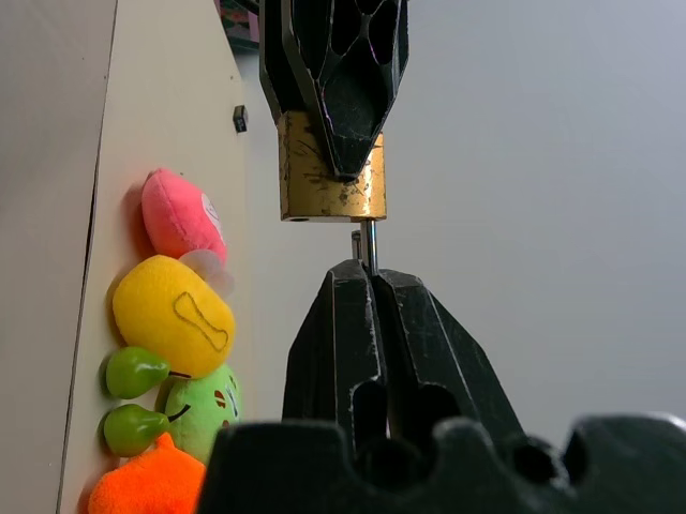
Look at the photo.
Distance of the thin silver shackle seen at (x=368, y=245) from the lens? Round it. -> Approx. 4 inches
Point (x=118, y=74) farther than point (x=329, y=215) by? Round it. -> Approx. 8 inches
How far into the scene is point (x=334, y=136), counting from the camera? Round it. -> Approx. 4 inches
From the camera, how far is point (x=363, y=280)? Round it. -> Approx. 3 inches
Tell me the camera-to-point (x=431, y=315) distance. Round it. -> Approx. 3 inches
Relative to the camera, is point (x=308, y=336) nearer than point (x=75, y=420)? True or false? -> True
